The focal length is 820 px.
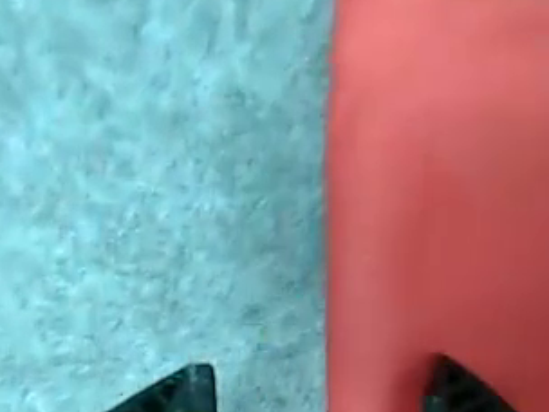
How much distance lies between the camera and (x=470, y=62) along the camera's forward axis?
0.126 metres

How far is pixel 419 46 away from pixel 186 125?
0.037 metres

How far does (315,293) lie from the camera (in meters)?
0.138

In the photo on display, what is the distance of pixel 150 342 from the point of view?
0.455 ft

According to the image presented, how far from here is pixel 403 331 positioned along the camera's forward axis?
0.138m

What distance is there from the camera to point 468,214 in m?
0.134

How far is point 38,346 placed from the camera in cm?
13.7

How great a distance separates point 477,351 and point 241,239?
0.044m

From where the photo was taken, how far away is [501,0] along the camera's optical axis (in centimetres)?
12.4

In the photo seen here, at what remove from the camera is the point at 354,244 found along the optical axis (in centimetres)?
13.4

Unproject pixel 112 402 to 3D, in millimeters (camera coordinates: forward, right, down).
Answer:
(141, -28, 34)

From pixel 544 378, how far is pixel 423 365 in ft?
0.070

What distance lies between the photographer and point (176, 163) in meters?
0.132

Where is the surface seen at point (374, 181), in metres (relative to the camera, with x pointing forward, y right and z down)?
(0.131, 0.016, -0.004)

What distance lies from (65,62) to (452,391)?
0.076 meters

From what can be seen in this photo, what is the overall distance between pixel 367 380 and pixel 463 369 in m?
0.019

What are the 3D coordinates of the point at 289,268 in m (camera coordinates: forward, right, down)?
(0.137, 0.003, 0.010)

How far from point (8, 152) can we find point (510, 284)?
0.084 m
